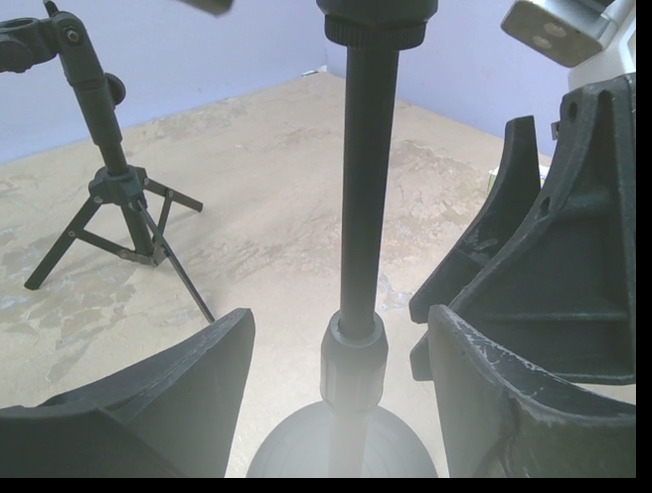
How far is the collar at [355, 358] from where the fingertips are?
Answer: 17 mm
